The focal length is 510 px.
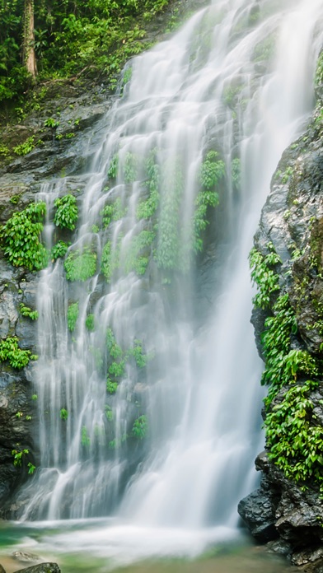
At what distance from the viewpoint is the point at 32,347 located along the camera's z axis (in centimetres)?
1102

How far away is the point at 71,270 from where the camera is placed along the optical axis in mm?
11789

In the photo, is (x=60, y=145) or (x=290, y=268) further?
(x=60, y=145)

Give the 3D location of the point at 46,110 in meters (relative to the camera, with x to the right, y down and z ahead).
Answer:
(-3.63, -5.56, 16.12)

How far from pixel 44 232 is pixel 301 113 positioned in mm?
6619

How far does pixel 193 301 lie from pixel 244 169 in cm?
312

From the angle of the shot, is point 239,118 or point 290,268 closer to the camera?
point 290,268

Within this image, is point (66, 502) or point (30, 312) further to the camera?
point (30, 312)

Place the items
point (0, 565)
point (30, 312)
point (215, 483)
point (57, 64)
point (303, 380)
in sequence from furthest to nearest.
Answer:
point (57, 64), point (30, 312), point (215, 483), point (303, 380), point (0, 565)

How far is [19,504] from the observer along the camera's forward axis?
31.0 feet

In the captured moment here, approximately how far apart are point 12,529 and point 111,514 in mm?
1659

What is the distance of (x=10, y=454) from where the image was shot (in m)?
10.2

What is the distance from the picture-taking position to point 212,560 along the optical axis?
642 cm

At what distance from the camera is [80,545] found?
736 centimetres

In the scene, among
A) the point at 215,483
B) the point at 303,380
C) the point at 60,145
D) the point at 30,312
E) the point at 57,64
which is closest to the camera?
the point at 303,380

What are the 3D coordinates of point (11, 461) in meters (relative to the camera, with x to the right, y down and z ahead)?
(-3.01, 3.50, 10.21)

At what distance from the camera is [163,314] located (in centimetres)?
1095

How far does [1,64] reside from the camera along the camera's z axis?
1780 cm

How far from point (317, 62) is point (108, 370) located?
7.95 meters

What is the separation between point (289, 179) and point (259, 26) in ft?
27.5

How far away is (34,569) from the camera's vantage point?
5.54m

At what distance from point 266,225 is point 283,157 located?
5.46 ft

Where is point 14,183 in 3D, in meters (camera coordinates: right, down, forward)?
(-3.93, -2.76, 13.65)
